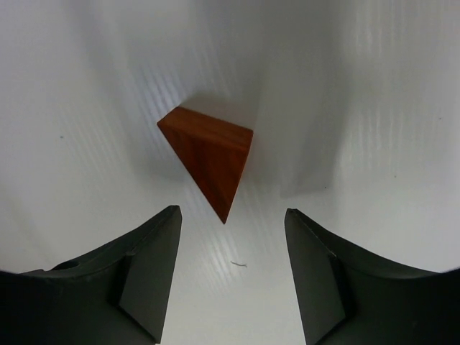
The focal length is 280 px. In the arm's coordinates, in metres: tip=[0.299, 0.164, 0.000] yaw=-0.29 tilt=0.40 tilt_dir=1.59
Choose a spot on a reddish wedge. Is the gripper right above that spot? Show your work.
Reddish wedge: at (212, 162)
Spot straight below the gripper: (234, 198)
Offset right in the image ≈ -0.006 m
Offset up in the image ≈ 0.036 m
Image right, in the arm's axes = (cos(yaw), sin(yaw)) = (cos(-0.29), sin(-0.29)) = (0.958, -0.286)
Image up, in the arm's axes = (-sin(yaw), cos(yaw)) = (0.286, 0.958)
Move = offset right × image right + offset up × image up = -0.006 × (0.958, -0.286) + 0.036 × (0.286, 0.958) = (0.005, 0.036) m
New position = tip + move = (0.299, 0.164) + (0.005, 0.036) = (0.304, 0.200) m
Distance to move = √(0.005² + 0.036²) = 0.036 m
Lined up (within 0.02 m)? 0.036 ≥ 0.02, so no
